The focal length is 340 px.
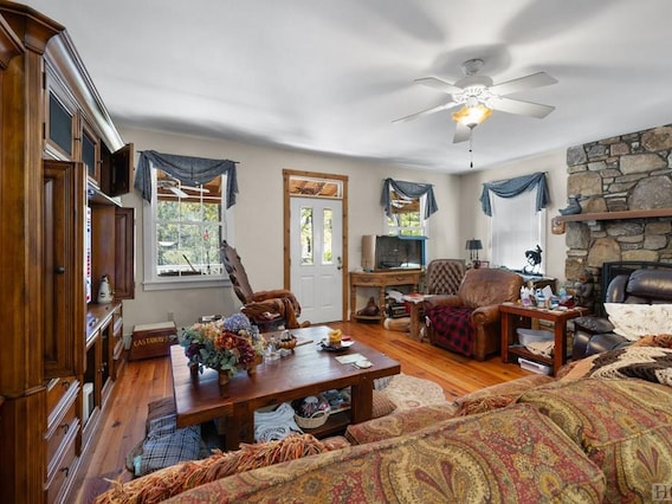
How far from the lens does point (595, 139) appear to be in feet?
13.2

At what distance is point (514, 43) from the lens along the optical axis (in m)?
2.09

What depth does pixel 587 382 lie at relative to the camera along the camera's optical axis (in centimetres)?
83

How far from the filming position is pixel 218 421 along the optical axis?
2.00 m

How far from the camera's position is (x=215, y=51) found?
7.53ft

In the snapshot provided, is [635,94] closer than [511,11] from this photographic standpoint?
No

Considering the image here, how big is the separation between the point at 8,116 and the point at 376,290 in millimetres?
4685

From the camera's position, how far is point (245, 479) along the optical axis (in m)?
0.56

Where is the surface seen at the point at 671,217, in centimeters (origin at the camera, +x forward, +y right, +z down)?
(343, 358, -37)

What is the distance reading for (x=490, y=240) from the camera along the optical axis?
5696 millimetres

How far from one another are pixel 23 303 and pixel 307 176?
3844mm

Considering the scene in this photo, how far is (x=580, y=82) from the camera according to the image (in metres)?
2.60

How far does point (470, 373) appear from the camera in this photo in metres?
3.17

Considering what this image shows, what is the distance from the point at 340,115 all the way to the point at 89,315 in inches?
106

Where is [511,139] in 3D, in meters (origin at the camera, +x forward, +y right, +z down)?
(4.11, 2.19, -1.41)

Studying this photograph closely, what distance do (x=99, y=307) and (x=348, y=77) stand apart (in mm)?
2690

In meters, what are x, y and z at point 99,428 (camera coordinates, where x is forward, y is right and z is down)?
(2.34, -1.57, 1.18)

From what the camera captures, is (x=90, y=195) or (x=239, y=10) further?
(x=90, y=195)

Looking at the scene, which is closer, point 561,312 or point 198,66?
point 198,66

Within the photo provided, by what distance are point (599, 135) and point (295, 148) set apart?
3755mm

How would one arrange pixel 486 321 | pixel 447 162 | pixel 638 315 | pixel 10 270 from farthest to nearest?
pixel 447 162 → pixel 486 321 → pixel 638 315 → pixel 10 270

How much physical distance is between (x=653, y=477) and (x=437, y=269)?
4.78m

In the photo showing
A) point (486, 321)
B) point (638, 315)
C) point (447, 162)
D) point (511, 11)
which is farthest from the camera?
point (447, 162)
